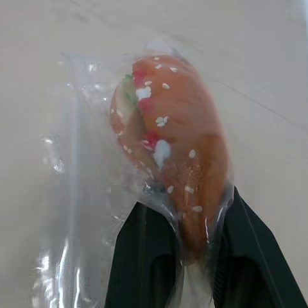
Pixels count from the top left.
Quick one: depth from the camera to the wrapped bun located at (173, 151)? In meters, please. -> 0.067 meters
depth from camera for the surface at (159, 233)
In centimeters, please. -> 6.1 centimeters
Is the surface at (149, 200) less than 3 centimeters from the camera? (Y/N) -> N
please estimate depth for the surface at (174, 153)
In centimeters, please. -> 6.7 centimeters
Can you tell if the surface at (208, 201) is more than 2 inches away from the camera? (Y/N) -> Y
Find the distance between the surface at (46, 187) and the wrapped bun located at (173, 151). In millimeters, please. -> 86 millimeters
